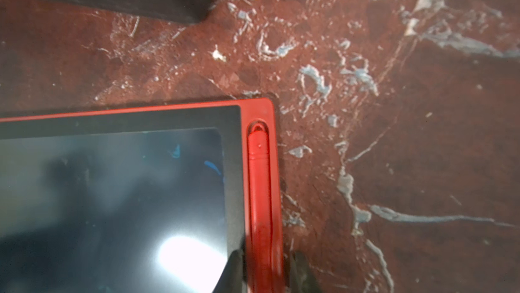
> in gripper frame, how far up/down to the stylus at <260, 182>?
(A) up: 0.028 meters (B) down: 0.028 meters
(A)
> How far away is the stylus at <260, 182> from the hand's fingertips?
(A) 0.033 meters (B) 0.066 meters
(A)
